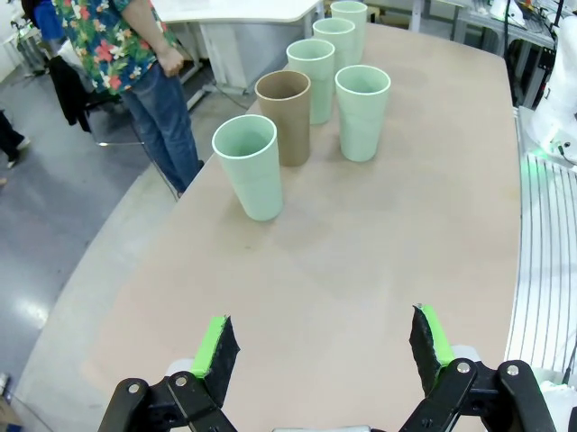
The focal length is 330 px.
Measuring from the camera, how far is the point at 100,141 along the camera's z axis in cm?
222.5

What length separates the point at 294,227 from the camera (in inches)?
20.81

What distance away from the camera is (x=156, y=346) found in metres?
0.436

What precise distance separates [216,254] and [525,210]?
705mm

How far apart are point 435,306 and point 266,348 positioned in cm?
24.9

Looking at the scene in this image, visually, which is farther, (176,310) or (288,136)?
(288,136)

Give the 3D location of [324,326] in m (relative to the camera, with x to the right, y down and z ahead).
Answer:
(0.048, 0.145, 0.436)

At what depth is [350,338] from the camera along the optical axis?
1.385ft

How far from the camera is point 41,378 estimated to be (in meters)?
1.243

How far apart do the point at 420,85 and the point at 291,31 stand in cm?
220.2

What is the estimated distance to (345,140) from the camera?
1.857 feet

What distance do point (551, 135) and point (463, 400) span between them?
0.993 m

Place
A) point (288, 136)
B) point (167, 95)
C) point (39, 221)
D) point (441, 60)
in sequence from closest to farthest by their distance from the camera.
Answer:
point (288, 136)
point (441, 60)
point (167, 95)
point (39, 221)

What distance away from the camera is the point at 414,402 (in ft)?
1.189

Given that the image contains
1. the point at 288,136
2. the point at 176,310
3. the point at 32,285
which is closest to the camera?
the point at 176,310

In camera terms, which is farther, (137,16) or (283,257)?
(137,16)

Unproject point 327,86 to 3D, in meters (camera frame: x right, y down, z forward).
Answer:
(0.074, -0.261, 0.596)

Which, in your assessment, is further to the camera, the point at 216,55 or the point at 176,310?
the point at 216,55

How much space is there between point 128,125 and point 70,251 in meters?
1.113

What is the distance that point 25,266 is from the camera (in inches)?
65.08

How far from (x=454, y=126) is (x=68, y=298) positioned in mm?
1934

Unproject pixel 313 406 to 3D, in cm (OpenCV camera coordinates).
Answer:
(3.1, 24.0, 37.7)

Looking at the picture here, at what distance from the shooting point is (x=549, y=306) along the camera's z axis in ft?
1.705
